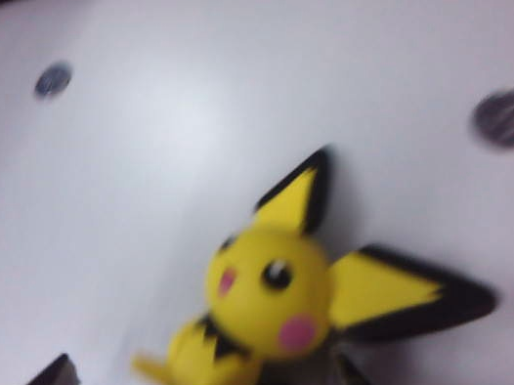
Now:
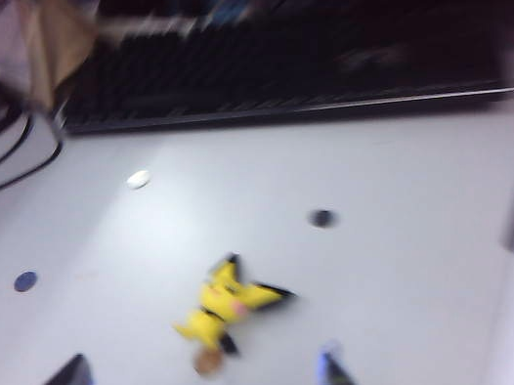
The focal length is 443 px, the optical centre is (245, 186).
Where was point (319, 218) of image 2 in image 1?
[499, 121]
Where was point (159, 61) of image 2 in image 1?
out of view
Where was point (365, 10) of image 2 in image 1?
out of view
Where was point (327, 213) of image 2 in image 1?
out of view
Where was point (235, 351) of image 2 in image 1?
out of view
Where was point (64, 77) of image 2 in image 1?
out of view
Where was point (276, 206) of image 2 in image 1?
[361, 101]
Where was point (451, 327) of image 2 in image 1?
out of view
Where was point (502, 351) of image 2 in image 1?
out of view
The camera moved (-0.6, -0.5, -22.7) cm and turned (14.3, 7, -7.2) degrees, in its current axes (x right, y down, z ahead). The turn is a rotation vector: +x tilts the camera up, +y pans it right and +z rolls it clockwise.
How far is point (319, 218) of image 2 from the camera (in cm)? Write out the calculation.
Match in image 1: (499, 121)
Lens distortion: small
Without the rotation = (499, 121) rotated by (-14.3, -7, 7.2) degrees = (431, 260)
Parallax in x = 431 − 319 = 112 px
Pixels from centre = 431 − 245 = 186 px
Depth = (focal length × move right − pixels from centre × move ahead) ÷ parallax = (443 × (-0.6) − 186 × (-22.7)) ÷ 112 = (-265.8 − (-4222.2)) ÷ 112 = 3956.4 ÷ 112 = 35.3 cm
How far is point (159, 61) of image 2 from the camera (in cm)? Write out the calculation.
Match in image 1: out of view, so can't triangulate
Depth ≈ 48.5 cm
